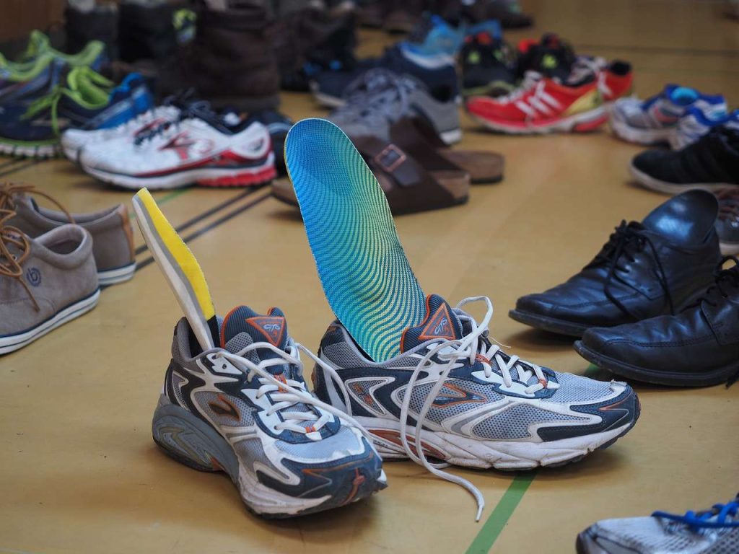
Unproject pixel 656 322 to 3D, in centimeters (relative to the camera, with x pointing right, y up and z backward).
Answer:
(44, -7, -146)

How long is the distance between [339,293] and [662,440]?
481 mm

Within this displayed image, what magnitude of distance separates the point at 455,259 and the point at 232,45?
1.49 m

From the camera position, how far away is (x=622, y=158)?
9.43 feet

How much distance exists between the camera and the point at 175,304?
1829 mm

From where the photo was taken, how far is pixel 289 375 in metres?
1.20

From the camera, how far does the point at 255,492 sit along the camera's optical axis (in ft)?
3.66

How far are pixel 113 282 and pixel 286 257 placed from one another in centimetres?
37

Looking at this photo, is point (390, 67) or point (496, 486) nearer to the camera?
point (496, 486)

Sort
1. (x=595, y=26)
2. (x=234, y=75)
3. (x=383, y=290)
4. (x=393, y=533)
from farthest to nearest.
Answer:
(x=595, y=26) → (x=234, y=75) → (x=383, y=290) → (x=393, y=533)

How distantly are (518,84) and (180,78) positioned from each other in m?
1.22

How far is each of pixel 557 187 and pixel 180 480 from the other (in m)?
1.63

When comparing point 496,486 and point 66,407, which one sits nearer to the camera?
point 496,486

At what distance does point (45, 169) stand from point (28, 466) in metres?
1.63

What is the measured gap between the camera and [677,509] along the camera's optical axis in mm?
1144

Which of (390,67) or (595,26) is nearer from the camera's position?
(390,67)

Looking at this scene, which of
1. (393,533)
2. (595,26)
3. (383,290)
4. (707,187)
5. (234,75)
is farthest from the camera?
(595,26)

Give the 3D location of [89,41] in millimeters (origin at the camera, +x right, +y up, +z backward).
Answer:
(-1076, 904, -3703)

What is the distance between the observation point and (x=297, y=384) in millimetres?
1179

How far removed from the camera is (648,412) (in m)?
1.38

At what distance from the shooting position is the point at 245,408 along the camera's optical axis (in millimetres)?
1150

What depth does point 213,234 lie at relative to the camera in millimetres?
2234

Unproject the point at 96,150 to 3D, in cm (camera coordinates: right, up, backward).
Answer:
(-71, 33, -251)
